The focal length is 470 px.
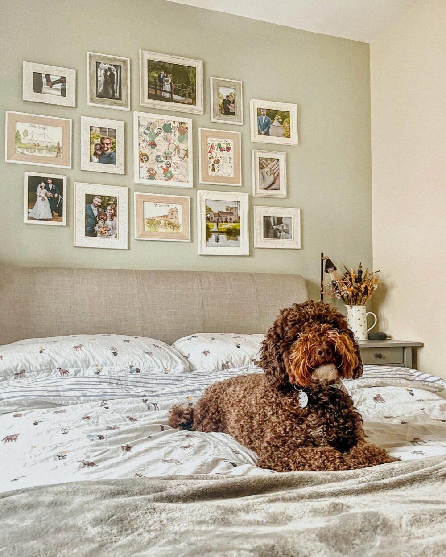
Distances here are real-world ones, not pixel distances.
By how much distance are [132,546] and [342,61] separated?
3812 mm

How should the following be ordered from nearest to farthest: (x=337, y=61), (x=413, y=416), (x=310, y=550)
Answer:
(x=310, y=550), (x=413, y=416), (x=337, y=61)

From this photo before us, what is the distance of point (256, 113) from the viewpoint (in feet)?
11.2

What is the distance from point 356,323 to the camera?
3.25 meters

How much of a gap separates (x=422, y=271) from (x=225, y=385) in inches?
83.2

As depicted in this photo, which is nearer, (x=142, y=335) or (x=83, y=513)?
(x=83, y=513)

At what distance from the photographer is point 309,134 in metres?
3.55

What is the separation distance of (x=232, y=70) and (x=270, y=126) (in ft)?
1.58

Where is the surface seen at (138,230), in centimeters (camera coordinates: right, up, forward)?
(-55, 31, 308)

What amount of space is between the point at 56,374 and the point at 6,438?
692mm

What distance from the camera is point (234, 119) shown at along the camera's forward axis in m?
3.37

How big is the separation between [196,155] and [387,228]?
1511 millimetres

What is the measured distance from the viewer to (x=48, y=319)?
2.66 m

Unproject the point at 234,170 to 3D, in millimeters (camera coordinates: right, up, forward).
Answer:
(83, 763, 3336)

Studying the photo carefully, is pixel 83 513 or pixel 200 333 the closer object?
pixel 83 513

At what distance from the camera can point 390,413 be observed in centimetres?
179

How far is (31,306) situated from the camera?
2.64 meters

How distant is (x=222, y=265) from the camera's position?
128 inches

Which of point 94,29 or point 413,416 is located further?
point 94,29

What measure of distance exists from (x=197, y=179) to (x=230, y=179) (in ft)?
0.78

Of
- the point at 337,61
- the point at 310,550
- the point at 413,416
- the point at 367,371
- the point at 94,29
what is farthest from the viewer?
the point at 337,61

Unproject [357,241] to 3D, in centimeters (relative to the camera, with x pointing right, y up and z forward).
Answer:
(104, 29, 364)

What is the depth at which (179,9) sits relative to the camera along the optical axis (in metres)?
3.28
